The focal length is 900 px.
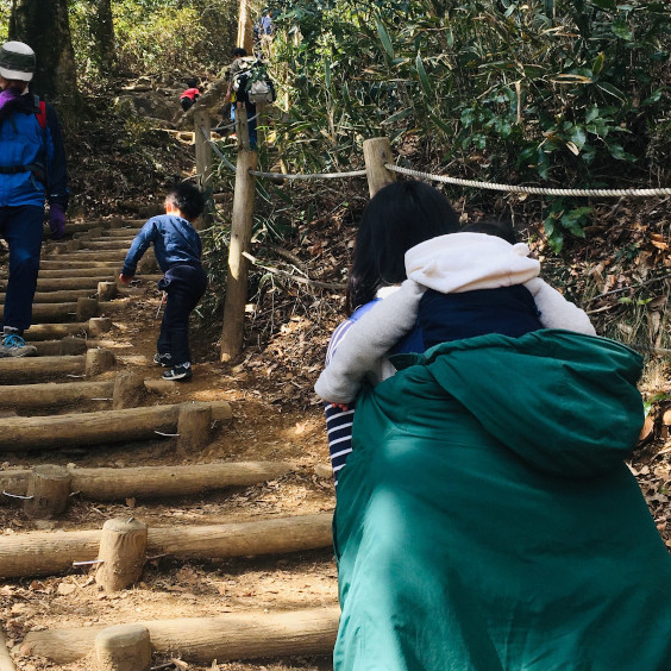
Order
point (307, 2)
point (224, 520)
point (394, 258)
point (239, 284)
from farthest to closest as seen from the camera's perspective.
point (307, 2) > point (239, 284) > point (224, 520) > point (394, 258)

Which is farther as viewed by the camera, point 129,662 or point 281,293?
point 281,293

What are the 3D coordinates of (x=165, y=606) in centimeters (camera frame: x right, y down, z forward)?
(-59, 94, 317)

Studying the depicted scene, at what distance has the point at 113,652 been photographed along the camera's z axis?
103 inches

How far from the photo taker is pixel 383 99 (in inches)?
234

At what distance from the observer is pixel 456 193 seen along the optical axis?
5.17 m

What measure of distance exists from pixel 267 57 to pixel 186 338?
3.39 m

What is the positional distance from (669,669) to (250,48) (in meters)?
15.2

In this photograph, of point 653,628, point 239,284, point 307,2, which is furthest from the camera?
point 307,2

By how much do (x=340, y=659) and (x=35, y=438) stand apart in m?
3.15

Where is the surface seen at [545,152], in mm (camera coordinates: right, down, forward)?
(1076, -936, 4531)

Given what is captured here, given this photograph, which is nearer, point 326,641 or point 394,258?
point 394,258

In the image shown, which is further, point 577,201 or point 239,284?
point 239,284

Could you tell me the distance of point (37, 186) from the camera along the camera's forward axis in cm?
530

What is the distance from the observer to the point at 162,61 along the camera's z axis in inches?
654

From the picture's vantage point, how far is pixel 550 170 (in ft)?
15.6

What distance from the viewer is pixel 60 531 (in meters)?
3.49

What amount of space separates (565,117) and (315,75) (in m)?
2.35

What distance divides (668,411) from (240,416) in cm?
224

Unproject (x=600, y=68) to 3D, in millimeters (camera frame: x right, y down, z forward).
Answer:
(1305, -1317, 4336)

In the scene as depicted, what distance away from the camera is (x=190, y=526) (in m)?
3.55

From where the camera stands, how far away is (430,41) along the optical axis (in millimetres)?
5291

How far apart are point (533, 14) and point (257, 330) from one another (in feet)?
8.47
